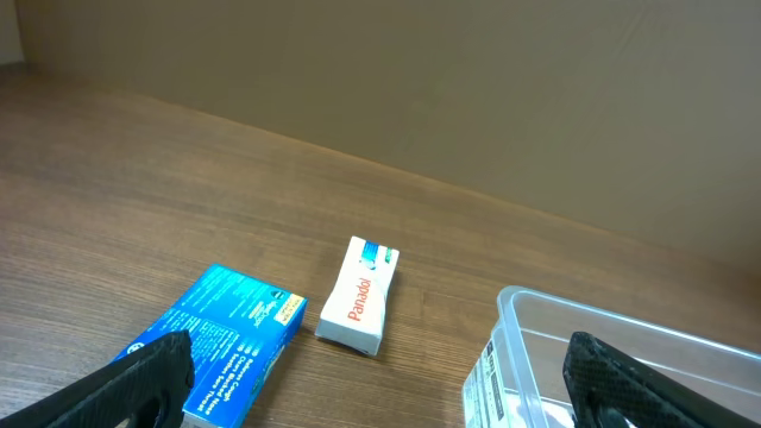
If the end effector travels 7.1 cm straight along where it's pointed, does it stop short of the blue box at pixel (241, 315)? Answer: Yes.
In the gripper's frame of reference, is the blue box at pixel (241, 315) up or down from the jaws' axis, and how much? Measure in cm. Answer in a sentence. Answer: It's 10.4 cm down.
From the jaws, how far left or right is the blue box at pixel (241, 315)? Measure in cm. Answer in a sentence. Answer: I'd say 9.4 cm left.
